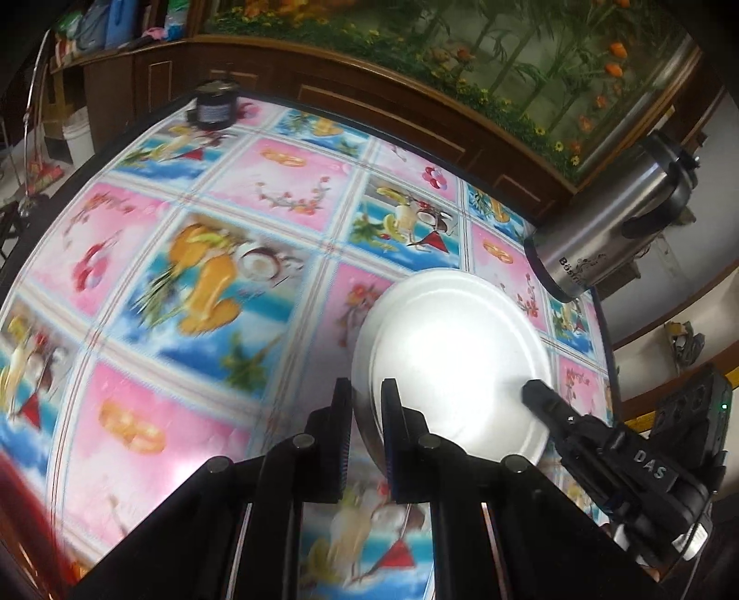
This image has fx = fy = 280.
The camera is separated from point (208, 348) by 6 inches.
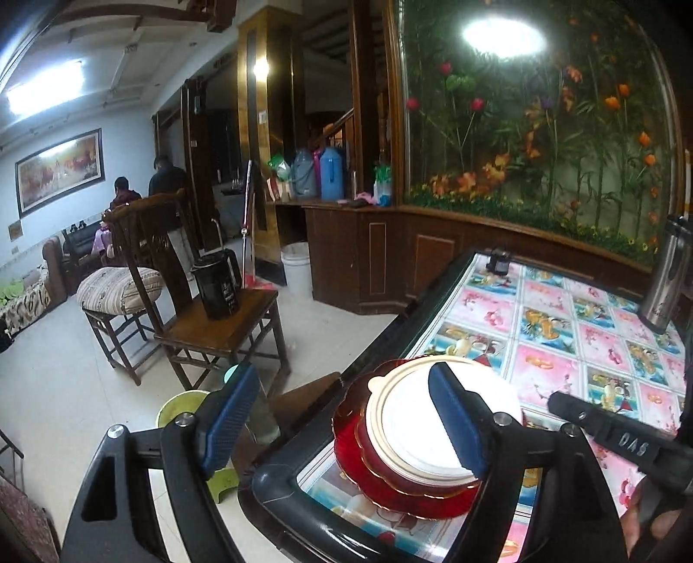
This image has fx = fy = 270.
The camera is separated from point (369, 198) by 60 inches.
